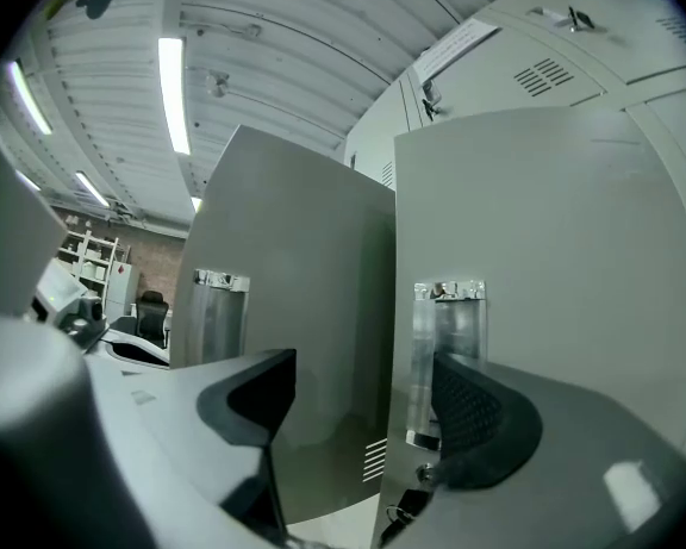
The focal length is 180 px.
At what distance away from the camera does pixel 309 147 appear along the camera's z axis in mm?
1729

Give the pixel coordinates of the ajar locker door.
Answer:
(550, 262)

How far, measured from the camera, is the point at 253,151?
12.9 cm

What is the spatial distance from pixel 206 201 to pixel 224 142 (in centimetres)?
241.5

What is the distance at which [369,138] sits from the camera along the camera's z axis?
16.55 inches

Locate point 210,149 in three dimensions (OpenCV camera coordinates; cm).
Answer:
(-164.2, -146.8, 164.7)

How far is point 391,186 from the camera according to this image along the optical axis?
310mm

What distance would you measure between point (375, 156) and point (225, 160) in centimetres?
36.6

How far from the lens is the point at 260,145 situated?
131mm

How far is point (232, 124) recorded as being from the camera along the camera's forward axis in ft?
4.507

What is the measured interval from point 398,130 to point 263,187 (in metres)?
0.353

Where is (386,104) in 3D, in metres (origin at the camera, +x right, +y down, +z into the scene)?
(0.110, -0.474, 0.371)

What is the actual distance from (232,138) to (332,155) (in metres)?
2.091

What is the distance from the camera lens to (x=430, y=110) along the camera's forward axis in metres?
0.214

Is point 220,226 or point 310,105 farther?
point 310,105

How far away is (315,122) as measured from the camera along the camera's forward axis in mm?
1410

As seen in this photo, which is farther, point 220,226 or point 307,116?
point 307,116
